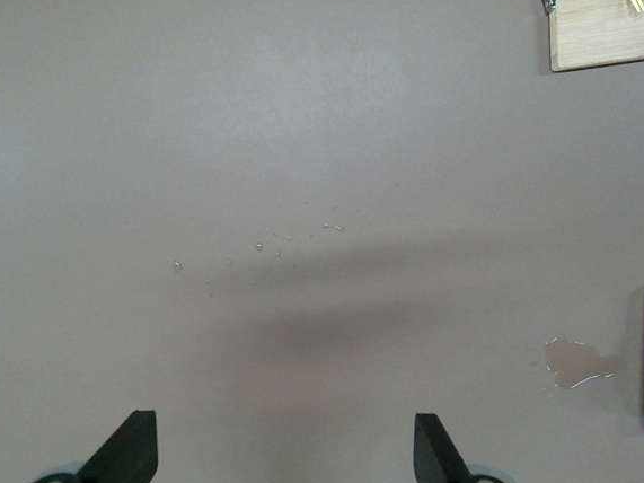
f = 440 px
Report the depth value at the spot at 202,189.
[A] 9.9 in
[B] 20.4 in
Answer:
B
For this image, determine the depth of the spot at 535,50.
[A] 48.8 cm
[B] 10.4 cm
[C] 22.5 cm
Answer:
A
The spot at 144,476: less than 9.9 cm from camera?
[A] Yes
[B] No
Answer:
B
